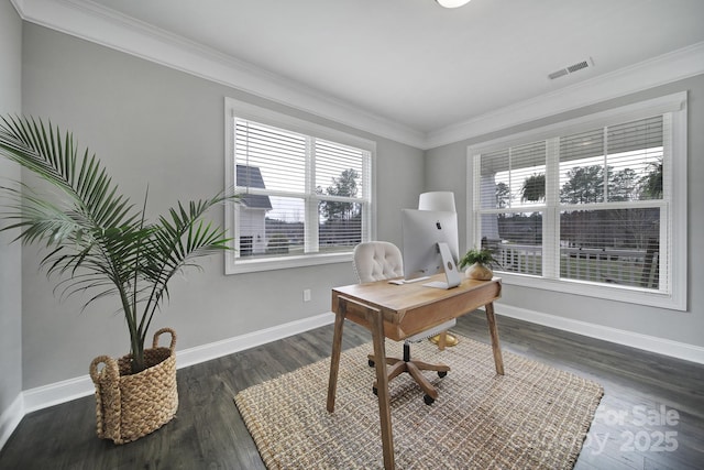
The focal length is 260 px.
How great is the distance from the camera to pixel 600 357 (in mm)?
2311

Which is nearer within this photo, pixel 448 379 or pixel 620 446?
pixel 620 446

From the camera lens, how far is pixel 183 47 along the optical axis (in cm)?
216

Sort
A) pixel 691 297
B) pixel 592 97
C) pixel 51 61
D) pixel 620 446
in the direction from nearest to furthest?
pixel 620 446 → pixel 51 61 → pixel 691 297 → pixel 592 97

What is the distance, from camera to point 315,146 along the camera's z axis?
3.05 meters

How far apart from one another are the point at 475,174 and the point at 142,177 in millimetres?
3792

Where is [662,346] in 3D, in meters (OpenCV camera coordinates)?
(2.80, 1.00, 2.37)

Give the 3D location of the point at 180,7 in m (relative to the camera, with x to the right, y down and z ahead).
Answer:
(-1.17, -1.56, 1.81)

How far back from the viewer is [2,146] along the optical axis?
44.3 inches

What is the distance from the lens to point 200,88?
7.47 ft

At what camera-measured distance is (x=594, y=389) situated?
184 centimetres

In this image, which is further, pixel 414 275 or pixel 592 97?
pixel 592 97

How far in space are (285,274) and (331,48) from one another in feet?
7.02

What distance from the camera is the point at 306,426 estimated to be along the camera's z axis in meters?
1.52

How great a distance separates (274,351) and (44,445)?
1.40m

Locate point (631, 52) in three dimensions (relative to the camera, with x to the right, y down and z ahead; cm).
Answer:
(241, -157, 227)

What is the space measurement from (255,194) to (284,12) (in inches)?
57.4

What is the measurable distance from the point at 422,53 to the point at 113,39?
7.76ft

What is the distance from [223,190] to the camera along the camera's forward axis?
2.37 meters

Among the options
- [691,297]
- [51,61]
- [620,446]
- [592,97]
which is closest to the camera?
[620,446]

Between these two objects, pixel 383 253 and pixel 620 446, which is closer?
pixel 620 446

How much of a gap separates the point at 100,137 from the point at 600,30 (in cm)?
377

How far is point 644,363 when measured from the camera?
2.20 m
